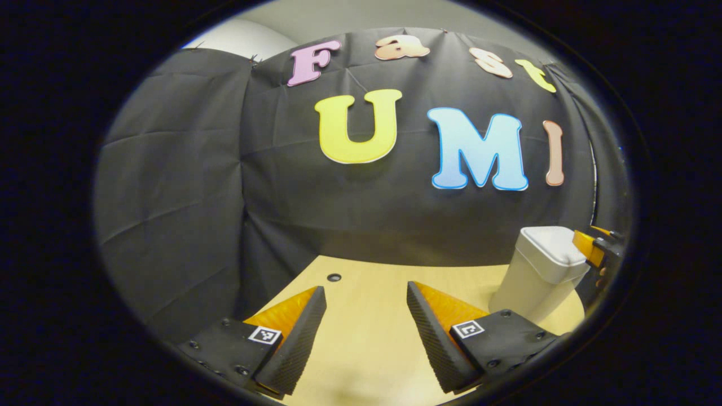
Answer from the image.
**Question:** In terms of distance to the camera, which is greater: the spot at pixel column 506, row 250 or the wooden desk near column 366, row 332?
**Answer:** the spot at pixel column 506, row 250

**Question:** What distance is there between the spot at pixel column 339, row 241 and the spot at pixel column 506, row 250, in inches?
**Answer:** 31.4 inches

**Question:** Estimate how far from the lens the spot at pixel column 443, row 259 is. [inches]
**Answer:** 27.9 inches

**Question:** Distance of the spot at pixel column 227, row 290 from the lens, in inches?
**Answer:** 26.7 inches

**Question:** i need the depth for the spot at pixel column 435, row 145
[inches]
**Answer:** 23.8 inches

